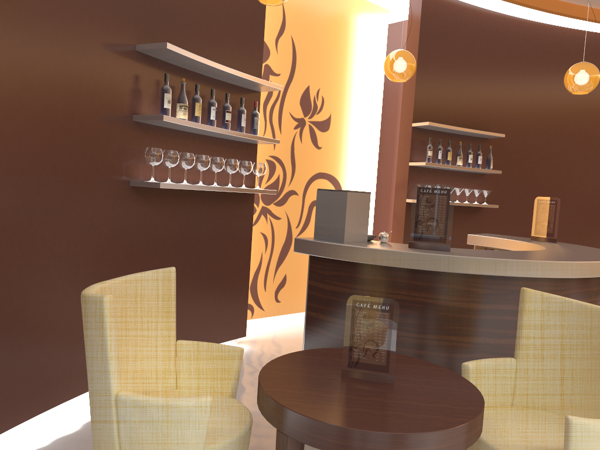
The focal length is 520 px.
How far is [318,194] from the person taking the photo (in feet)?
11.5

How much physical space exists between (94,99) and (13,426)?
183 cm

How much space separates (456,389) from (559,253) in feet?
6.77

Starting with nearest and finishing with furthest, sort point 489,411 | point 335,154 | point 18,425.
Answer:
1. point 489,411
2. point 18,425
3. point 335,154

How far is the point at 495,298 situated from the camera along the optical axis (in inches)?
121

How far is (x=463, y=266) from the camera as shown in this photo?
3.01m

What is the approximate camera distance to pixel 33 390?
2.79 meters

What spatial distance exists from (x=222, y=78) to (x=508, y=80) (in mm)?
4237

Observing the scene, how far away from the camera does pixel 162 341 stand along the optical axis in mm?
2385

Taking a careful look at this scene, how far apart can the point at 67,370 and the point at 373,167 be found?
4638 mm

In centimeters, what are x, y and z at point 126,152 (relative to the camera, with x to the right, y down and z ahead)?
(-111, -46, 332)

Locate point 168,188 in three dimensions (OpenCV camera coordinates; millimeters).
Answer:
(-939, -257, 3710)

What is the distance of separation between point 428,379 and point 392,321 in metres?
0.31

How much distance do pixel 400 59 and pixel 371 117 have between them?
6.33ft

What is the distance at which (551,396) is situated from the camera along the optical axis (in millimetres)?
2431

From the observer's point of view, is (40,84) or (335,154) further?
(335,154)

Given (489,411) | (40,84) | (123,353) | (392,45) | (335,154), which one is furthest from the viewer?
(392,45)

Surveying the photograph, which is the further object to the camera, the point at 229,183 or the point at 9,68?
the point at 229,183

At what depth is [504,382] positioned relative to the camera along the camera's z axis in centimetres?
247

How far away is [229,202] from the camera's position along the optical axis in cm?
429

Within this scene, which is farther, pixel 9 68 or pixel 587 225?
pixel 587 225

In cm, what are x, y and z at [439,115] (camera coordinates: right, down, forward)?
(165, -130, 617)

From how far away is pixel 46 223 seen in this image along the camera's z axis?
109 inches
